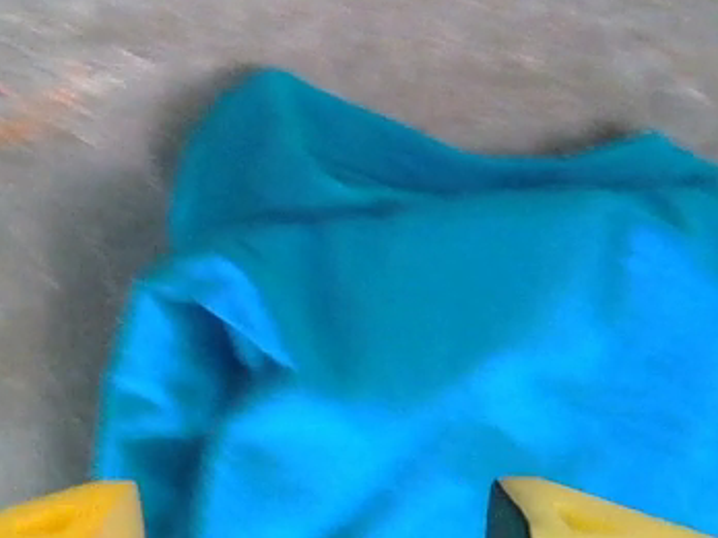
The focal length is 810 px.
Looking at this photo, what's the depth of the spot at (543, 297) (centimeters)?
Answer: 19.2 centimeters
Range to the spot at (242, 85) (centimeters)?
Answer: 17.5 centimeters
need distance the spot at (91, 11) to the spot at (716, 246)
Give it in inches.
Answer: 7.1 inches
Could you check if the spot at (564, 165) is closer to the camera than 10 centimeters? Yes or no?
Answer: no
